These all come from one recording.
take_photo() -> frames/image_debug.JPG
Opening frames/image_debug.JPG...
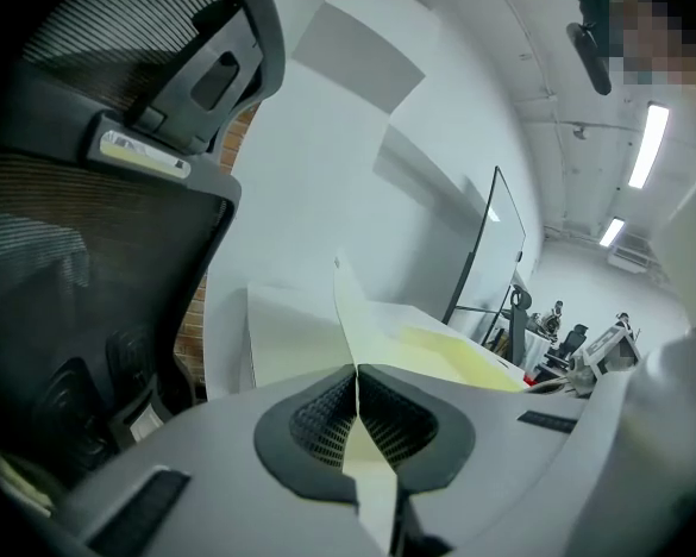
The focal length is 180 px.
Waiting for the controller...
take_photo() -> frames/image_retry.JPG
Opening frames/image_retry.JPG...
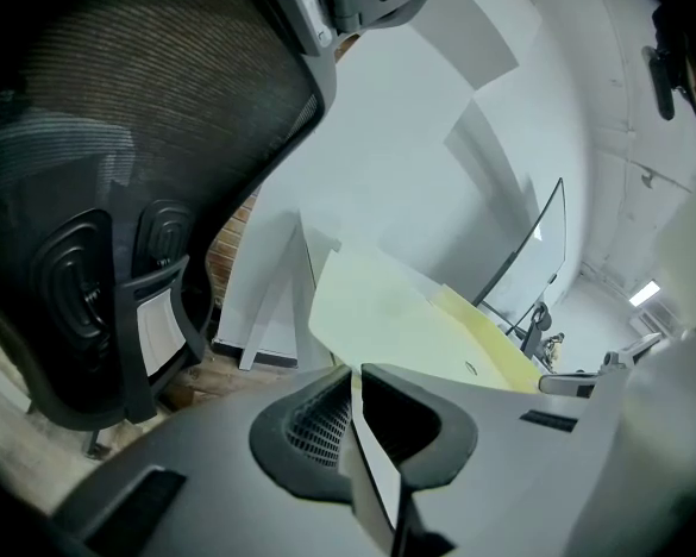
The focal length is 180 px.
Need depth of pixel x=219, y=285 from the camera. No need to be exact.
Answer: 72 centimetres
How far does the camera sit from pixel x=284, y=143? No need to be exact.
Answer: 27 centimetres
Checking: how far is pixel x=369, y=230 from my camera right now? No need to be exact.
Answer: 60 centimetres
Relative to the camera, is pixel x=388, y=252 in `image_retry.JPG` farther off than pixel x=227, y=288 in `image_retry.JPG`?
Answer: yes
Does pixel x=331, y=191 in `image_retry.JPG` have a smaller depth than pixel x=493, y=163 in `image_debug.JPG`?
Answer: yes
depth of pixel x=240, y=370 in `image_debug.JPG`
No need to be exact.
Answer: 52 centimetres
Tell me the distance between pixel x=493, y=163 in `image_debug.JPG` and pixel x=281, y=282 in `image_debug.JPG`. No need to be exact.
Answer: 166 centimetres
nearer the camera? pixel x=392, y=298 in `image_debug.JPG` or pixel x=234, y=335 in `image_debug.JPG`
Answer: pixel x=234, y=335 in `image_debug.JPG`
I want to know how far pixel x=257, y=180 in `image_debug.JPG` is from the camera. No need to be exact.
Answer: 43 centimetres
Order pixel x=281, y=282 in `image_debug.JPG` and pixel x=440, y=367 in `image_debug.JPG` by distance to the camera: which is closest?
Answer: pixel x=440, y=367 in `image_debug.JPG`
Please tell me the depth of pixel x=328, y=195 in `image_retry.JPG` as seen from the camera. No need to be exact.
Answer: 50 centimetres
